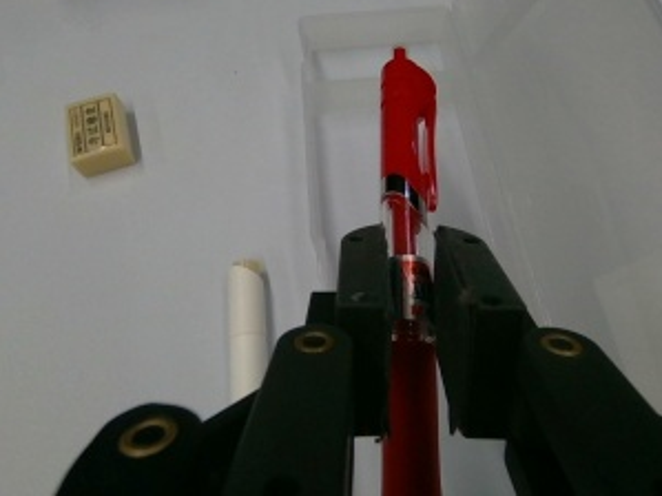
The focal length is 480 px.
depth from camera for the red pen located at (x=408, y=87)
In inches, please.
about 4.7 inches
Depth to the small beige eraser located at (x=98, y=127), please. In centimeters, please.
about 20.5 centimeters
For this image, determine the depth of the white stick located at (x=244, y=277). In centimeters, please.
about 17.3 centimeters
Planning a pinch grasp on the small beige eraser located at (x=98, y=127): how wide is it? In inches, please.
about 0.9 inches
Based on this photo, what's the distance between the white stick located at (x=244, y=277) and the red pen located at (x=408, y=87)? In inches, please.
about 3.6 inches
